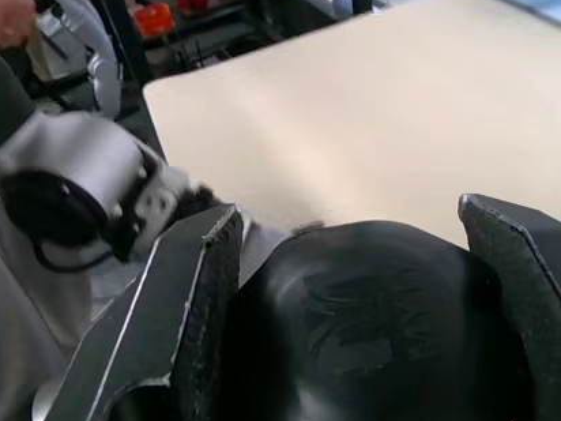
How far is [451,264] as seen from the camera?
0.079 metres

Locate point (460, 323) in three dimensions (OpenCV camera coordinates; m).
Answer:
(0.024, 0.015, 0.072)

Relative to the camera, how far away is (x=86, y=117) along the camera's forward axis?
336 millimetres

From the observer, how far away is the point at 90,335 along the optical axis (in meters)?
0.064

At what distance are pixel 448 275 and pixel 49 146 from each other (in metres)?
0.294

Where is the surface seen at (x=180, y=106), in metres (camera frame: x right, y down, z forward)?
(-0.134, -0.136, 0.703)

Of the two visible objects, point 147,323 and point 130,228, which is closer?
point 147,323

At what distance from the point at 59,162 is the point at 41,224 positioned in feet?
0.135

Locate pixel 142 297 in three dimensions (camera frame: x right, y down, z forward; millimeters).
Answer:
(-17, 11, 68)

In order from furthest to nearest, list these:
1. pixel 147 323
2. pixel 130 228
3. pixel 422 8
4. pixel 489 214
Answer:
1. pixel 422 8
2. pixel 130 228
3. pixel 489 214
4. pixel 147 323

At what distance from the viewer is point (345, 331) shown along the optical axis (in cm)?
7.1

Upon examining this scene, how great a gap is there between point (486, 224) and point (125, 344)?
5.8 centimetres

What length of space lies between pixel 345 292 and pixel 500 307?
2.4 cm

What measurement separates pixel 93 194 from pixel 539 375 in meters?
0.284

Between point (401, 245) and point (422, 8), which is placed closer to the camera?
point (401, 245)

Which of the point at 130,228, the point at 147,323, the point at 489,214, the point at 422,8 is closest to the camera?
the point at 147,323

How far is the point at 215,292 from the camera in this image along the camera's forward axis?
0.079 meters

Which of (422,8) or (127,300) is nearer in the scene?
(127,300)

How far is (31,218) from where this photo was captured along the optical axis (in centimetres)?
32.1

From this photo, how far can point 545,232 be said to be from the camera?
74 mm

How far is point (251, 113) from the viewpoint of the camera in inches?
25.68

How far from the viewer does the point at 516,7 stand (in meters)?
0.723
